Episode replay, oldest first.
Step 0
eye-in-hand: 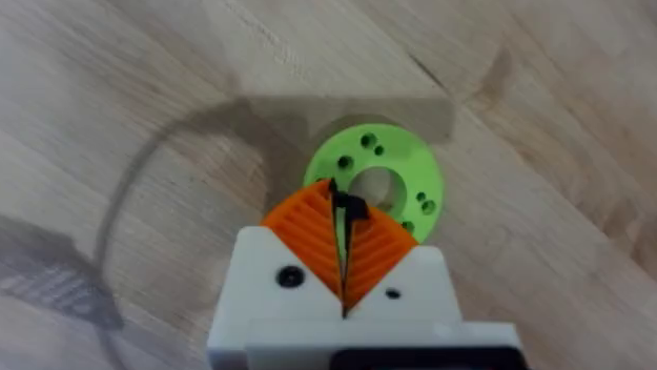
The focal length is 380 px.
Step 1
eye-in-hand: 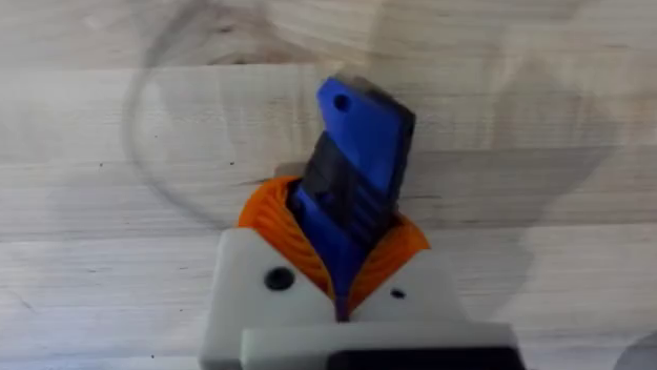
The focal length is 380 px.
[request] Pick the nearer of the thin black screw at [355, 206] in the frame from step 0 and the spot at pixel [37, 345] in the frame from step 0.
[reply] the thin black screw at [355, 206] in the frame from step 0
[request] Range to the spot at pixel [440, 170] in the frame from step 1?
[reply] about 0.199 meters
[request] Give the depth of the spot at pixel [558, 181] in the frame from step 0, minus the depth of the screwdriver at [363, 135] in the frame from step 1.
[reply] 0.105 meters
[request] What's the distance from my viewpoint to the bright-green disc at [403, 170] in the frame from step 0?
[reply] about 0.231 meters
